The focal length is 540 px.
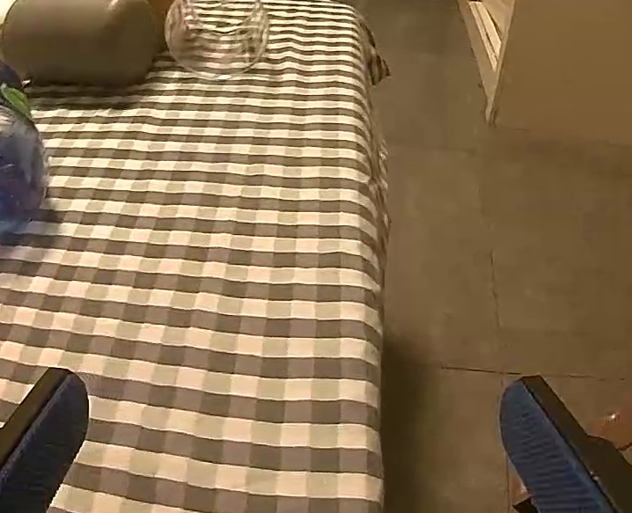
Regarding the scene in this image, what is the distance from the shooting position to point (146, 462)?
17.4 centimetres

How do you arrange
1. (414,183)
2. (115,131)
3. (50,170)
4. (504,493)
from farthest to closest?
(414,183)
(504,493)
(115,131)
(50,170)

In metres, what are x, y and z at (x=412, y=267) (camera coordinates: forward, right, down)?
(0.996, 0.178, 0.022)

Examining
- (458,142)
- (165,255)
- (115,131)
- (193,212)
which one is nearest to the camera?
(165,255)

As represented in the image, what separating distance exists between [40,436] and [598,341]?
97.7 centimetres

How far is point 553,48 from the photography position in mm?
1163

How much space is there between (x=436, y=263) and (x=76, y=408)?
945 mm

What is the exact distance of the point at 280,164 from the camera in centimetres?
29.9

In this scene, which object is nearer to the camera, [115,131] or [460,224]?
[115,131]

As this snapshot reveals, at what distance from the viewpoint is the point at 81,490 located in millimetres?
163

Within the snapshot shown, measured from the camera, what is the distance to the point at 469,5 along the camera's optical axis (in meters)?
1.776

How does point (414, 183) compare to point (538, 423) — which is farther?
point (414, 183)

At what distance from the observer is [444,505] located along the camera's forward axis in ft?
2.235

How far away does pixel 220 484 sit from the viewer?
171 mm

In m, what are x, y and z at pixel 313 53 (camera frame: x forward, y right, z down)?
(0.408, -0.001, -0.160)

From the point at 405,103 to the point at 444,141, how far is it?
0.199 metres

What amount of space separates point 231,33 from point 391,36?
151.9cm

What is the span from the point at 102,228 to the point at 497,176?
1107mm

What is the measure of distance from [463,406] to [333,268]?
63.2 centimetres

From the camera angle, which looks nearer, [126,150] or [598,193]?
[126,150]

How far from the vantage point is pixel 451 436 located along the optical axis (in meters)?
0.757

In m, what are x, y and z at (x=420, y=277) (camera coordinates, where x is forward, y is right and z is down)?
(0.977, 0.189, 0.039)

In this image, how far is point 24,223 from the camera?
0.836 feet
